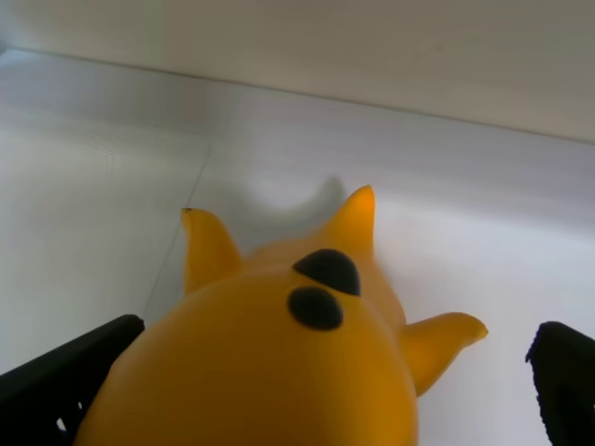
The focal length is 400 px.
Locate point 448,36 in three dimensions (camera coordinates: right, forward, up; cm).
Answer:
(6.9, 18.0, 8.5)

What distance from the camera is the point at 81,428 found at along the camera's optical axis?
0.074 meters

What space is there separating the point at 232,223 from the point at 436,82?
127 millimetres

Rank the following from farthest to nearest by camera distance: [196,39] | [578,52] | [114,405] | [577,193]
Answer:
[196,39] > [577,193] > [578,52] > [114,405]

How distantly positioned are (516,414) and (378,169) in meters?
0.126

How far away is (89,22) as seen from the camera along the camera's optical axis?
0.228m

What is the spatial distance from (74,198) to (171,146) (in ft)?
0.182

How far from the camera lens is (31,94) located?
244 millimetres

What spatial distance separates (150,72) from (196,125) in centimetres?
5.4

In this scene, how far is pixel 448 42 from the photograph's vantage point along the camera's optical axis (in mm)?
183

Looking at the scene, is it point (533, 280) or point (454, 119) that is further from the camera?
point (454, 119)

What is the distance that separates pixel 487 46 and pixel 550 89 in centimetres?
4.2

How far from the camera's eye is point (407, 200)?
201 mm

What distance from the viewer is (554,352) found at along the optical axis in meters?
0.086

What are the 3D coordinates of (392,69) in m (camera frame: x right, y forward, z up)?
(0.049, 0.204, 0.078)

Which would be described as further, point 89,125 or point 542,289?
point 89,125

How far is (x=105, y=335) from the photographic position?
0.089 m

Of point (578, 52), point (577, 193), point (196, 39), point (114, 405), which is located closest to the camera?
point (114, 405)

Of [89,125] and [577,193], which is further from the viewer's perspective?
[89,125]

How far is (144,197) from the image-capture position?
20.9 cm

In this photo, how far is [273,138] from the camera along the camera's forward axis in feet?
0.728

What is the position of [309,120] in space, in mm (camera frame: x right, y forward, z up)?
(7, 226, 57)

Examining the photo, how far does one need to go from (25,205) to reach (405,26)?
0.682ft
